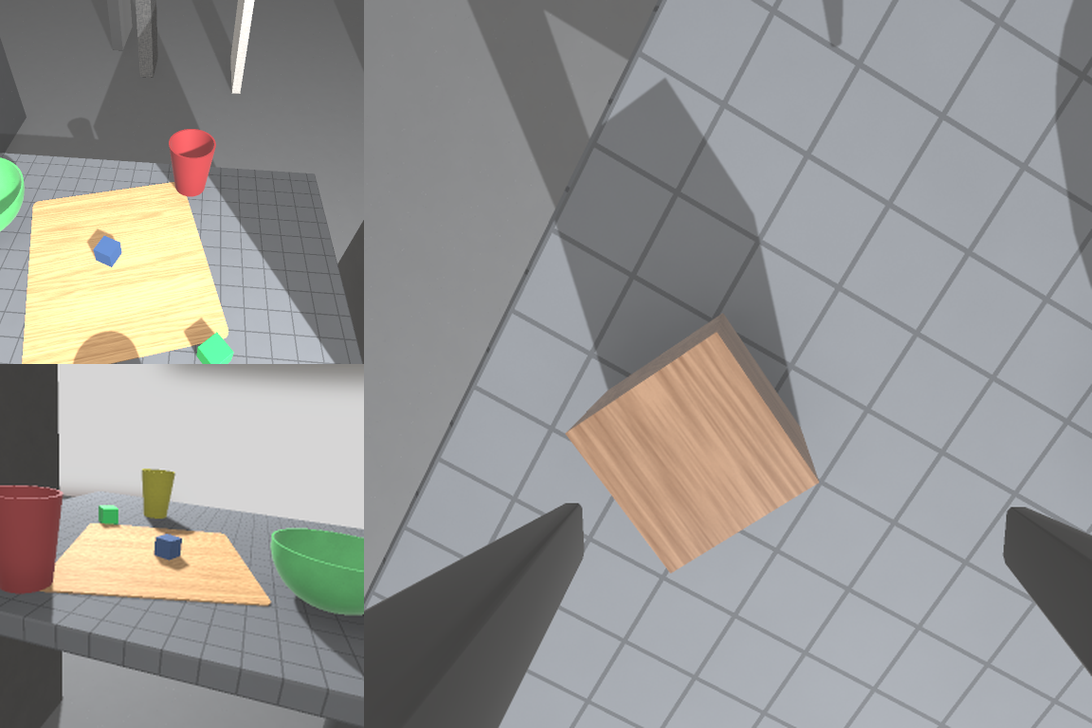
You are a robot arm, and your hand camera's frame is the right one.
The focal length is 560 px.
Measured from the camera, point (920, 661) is 233 millimetres away.
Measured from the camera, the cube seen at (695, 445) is 162 millimetres away.
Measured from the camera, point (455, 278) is 1096 millimetres away.
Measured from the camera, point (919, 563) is 225 millimetres away.
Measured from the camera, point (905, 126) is 194 millimetres away.
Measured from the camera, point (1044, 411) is 212 millimetres away.
